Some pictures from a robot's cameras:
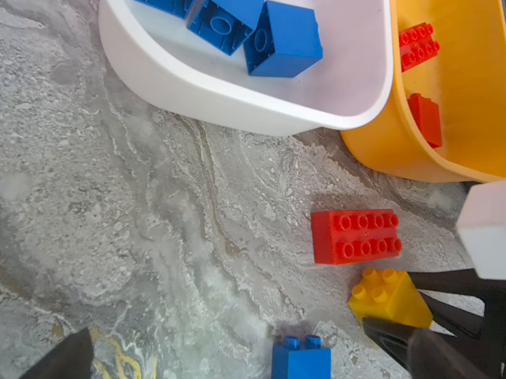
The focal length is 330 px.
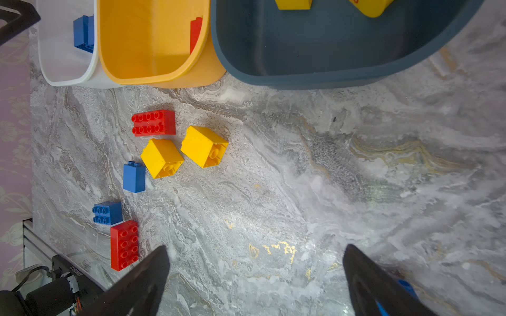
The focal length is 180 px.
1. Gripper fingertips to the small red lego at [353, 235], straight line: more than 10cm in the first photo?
yes
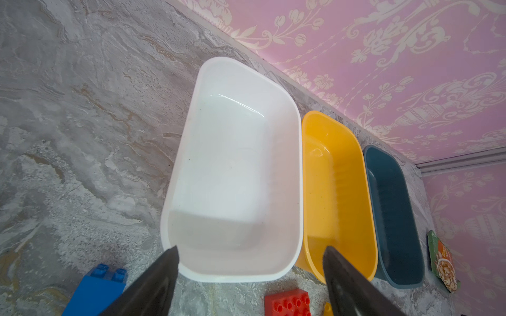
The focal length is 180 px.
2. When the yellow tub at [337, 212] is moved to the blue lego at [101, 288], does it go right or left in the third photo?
left
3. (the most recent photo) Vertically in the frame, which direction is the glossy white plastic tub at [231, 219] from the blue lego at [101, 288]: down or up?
up
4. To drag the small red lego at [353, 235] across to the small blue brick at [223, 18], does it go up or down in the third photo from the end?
up
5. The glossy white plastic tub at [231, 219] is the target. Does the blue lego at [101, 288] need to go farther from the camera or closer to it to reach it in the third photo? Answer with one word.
farther
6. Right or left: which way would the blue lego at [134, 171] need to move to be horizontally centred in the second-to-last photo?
right
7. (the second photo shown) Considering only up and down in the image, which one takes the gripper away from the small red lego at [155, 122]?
down
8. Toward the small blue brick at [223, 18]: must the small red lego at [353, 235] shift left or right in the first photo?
left
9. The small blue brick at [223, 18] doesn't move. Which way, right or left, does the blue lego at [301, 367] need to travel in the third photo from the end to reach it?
left
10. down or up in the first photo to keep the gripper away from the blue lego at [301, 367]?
up
